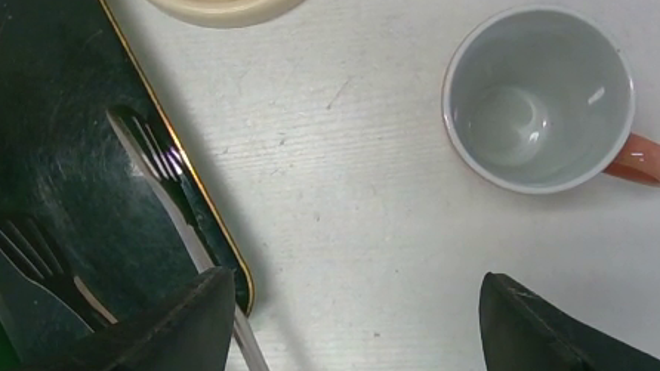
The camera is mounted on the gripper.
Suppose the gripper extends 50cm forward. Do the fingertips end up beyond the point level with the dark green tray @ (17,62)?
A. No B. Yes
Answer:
B.
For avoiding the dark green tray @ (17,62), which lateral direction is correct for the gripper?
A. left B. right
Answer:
B.
